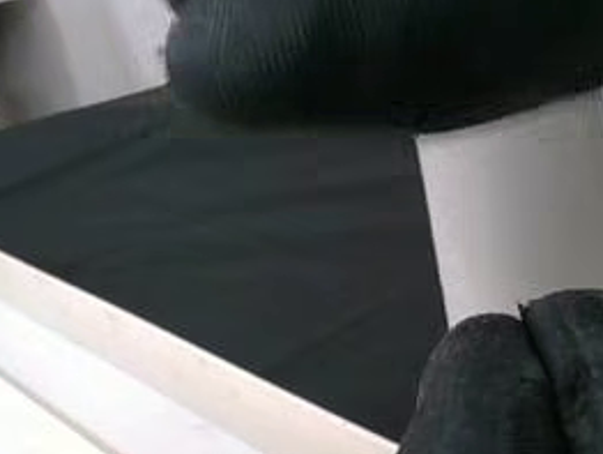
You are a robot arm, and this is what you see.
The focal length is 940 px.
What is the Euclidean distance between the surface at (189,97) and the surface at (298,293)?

348 millimetres.

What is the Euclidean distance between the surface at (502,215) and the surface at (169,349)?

210 millimetres.

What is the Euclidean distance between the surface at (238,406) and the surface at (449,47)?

237 millimetres.

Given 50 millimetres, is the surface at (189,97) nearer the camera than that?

Nope.

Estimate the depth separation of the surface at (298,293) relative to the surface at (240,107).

349 millimetres.

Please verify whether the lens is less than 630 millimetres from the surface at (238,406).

Yep.

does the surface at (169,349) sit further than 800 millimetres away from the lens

Nope.

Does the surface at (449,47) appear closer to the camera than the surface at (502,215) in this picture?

Yep.

